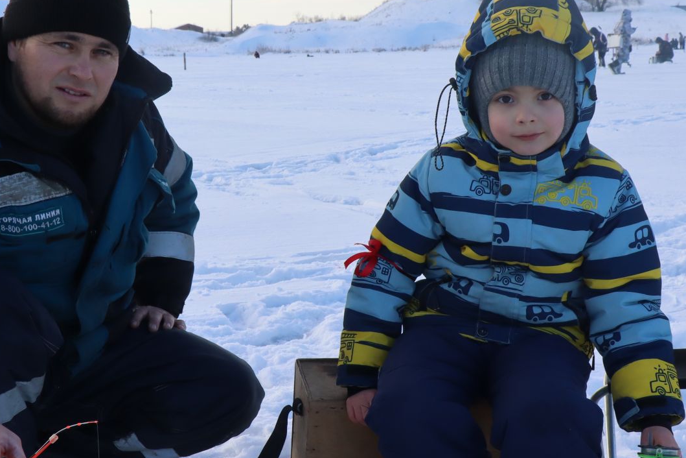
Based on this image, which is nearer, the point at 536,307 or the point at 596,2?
the point at 536,307

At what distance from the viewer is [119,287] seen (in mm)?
2142

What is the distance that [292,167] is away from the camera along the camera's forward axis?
8107mm

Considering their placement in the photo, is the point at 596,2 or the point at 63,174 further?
the point at 596,2

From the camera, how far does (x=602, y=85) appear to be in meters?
16.6

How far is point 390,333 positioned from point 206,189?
5176 millimetres

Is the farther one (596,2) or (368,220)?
(596,2)

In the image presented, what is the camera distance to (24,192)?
192cm

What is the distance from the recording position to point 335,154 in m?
8.65

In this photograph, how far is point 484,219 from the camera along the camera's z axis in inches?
83.7

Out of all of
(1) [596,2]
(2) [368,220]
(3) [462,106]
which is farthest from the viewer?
(1) [596,2]

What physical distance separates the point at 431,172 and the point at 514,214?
22 cm

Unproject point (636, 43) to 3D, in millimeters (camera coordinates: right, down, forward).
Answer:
(11887, -7523, 38757)

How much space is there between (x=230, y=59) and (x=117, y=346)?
32.4m

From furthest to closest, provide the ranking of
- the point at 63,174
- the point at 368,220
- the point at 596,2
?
the point at 596,2 → the point at 368,220 → the point at 63,174

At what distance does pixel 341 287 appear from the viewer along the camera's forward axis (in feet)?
14.0

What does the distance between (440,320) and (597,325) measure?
13.6 inches

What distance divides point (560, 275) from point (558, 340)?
5.8 inches

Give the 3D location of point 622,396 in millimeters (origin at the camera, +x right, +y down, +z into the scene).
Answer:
(596, 359, 2003)

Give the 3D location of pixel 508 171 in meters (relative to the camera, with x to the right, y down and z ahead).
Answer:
(0.38, -0.13, 2.15)

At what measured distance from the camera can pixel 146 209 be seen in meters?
2.21

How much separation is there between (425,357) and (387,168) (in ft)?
19.3

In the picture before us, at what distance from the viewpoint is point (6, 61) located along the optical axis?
81.2 inches
